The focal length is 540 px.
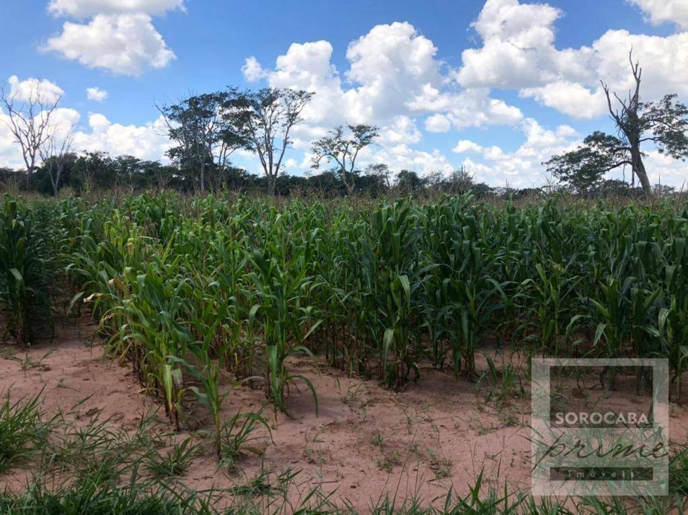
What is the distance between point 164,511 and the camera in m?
2.09

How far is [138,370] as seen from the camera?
3.69 m

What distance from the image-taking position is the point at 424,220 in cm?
399

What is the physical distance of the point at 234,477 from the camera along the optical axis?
2549 mm

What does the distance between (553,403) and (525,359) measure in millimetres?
762

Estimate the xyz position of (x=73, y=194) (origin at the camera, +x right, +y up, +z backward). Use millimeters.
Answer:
(-4900, 1138, -9703)

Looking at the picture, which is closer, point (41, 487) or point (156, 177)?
point (41, 487)

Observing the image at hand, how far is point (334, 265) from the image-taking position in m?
3.93

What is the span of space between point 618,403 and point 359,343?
1830 mm

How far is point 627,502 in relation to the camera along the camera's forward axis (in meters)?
2.37

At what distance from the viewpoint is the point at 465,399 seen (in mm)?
3504

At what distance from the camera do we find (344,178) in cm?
580

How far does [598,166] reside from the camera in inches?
990

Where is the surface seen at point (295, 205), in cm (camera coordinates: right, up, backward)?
(-62, 66, -680)

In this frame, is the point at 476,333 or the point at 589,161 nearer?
the point at 476,333

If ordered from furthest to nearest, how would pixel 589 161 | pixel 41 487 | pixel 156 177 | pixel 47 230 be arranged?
pixel 589 161, pixel 156 177, pixel 47 230, pixel 41 487

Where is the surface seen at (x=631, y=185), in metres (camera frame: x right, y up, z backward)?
(6.09, 1.51, -11.33)

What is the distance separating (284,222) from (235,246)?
1184 mm

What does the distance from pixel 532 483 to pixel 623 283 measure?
5.75ft

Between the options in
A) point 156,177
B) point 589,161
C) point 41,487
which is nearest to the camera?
point 41,487

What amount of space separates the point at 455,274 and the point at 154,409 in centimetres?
215

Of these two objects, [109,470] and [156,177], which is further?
[156,177]

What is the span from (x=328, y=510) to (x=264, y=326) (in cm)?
134
